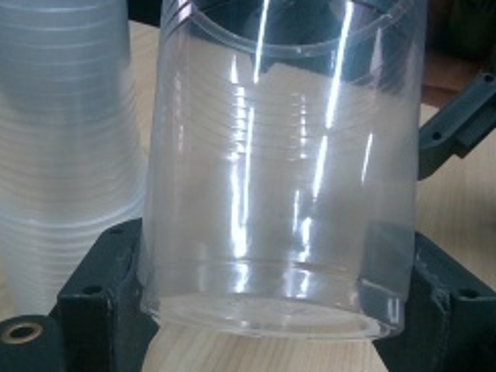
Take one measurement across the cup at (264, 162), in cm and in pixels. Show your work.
Physical size ≈ 5.1 cm
Endpoints: (152, 157), (416, 170)
Size in pixels = sqrt((416 - 152)^2 + (170 - 157)^2) = 264 px
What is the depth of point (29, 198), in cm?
16.1
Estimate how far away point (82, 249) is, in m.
0.176
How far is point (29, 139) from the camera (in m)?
0.149
